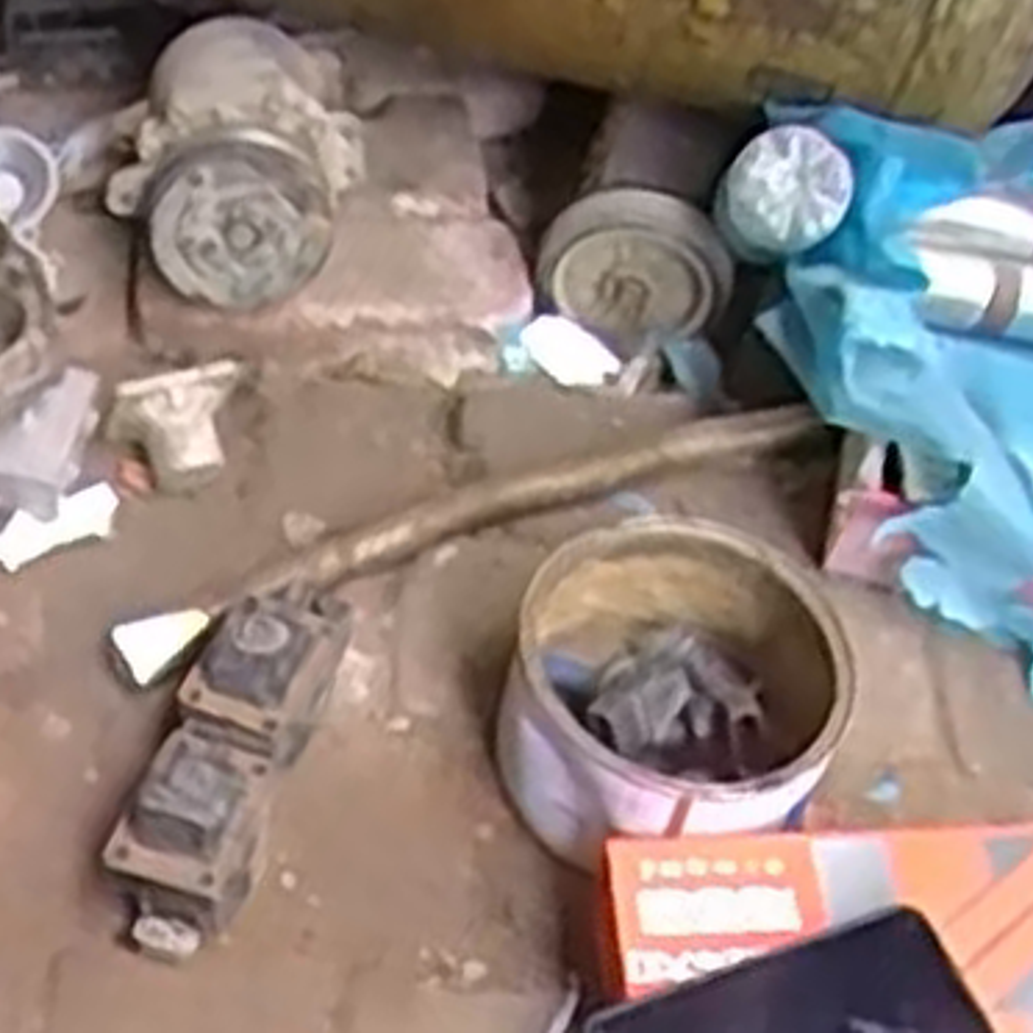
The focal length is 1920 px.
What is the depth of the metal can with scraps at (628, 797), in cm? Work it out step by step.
Endpoints: (500, 690), (856, 690)
Actual span ≈ 16.6 cm
Span in pixels = 856 − 500 = 356 px
Distance from the camera = focal length × actual span / span in pixels = 1920 × 16.6 / 356 = 89.5 cm
